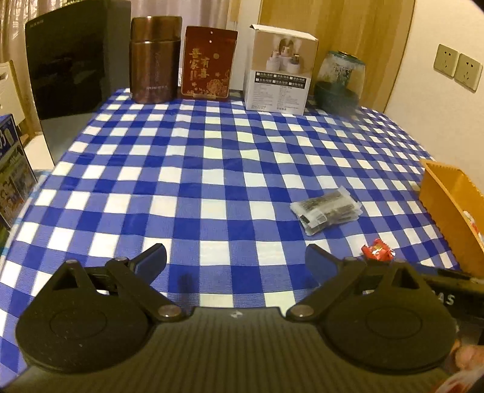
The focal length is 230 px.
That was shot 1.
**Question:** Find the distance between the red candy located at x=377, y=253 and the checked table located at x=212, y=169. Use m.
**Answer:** ~0.231 m.

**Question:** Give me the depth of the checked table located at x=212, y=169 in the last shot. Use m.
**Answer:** ~0.301 m.

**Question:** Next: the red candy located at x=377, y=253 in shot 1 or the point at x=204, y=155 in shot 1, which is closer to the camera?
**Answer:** The red candy located at x=377, y=253 in shot 1.

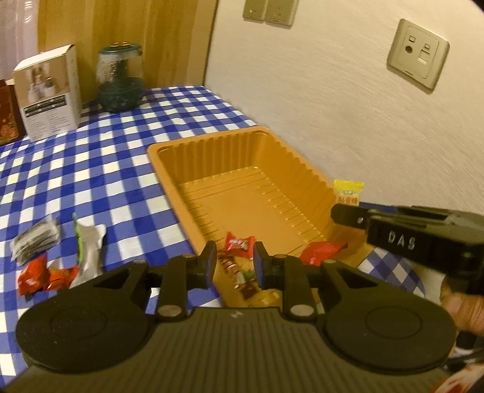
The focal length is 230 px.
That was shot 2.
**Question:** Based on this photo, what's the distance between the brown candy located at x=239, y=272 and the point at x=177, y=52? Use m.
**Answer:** ~0.626 m.

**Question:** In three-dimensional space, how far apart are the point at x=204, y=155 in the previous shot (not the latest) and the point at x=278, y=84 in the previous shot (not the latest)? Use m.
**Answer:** ~0.250 m.

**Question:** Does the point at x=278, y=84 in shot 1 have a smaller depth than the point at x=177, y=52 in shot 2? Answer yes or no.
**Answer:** Yes.

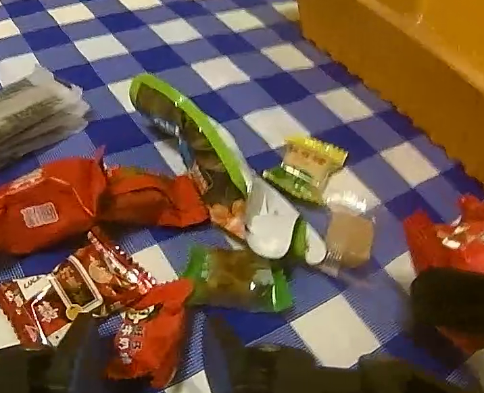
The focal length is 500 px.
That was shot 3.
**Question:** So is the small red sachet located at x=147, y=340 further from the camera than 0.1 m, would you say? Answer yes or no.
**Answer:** Yes.

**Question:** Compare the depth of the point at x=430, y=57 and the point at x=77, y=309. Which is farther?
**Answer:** The point at x=430, y=57.

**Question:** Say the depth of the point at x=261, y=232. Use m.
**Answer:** ~0.184 m.

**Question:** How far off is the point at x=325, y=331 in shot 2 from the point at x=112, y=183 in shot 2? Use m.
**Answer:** ~0.354 m.

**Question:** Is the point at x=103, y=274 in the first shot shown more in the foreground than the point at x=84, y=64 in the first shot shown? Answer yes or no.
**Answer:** Yes.

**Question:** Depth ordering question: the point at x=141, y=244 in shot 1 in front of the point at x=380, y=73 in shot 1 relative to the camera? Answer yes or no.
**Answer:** Yes.

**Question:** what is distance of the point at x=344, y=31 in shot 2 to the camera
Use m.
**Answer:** ~0.281 m.

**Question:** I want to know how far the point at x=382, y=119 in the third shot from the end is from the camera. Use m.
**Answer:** ~0.594 m.

